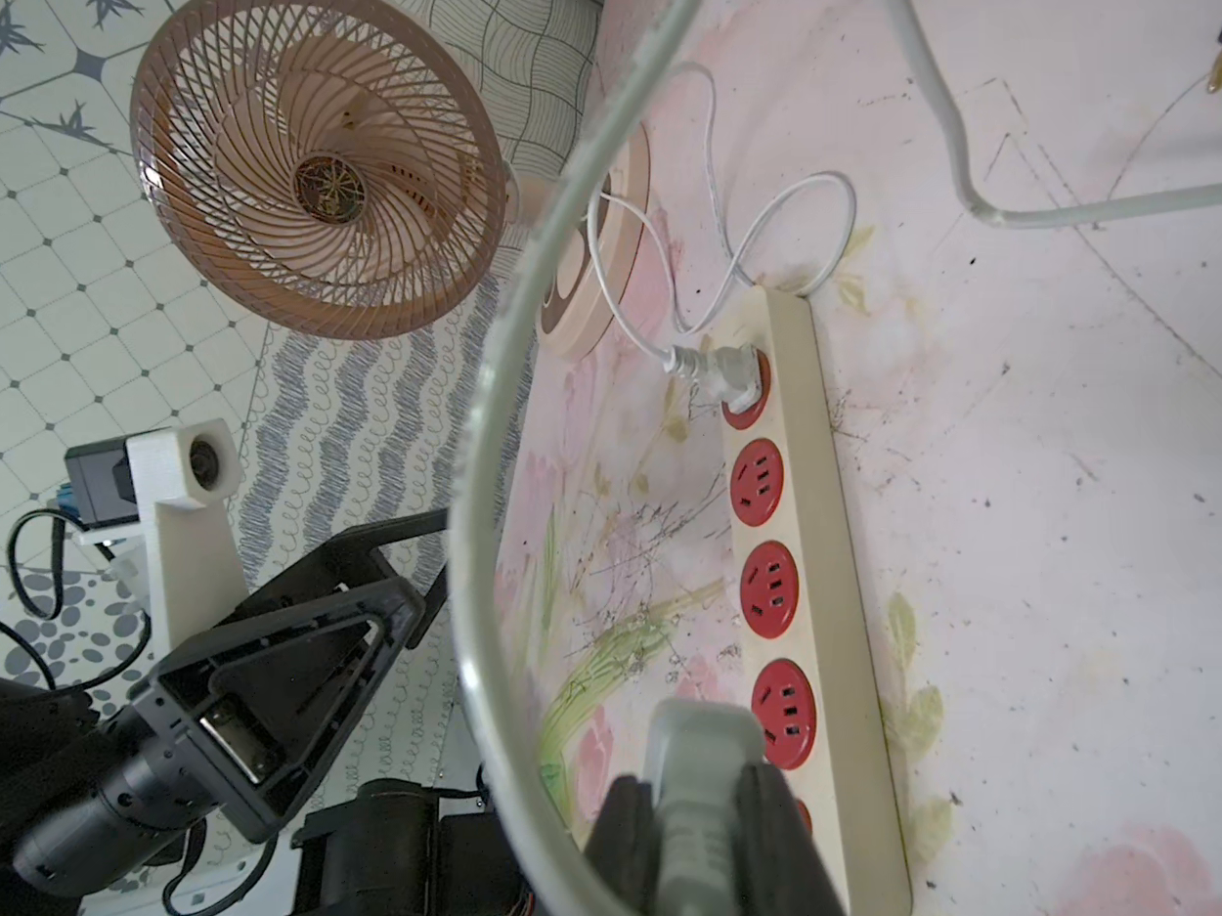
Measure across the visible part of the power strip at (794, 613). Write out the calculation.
Physical size ≈ 4.8 cm
Opposite edges: (745, 622), (859, 602)
Size in pixels = √((859 − 745)² + (622 − 602)²) = 116 px
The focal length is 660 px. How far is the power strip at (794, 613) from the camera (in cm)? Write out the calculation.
Depth = focal length × physical size / size in pixels = 660 × 4.8 / 116 = 27.3 cm
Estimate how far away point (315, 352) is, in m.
0.67
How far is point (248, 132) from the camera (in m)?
0.45
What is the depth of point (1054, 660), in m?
0.20
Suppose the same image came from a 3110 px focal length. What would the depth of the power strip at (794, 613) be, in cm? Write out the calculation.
Depth = focal length × physical size / size in pixels = 3110 × 4.8 / 116 = 128.7 cm
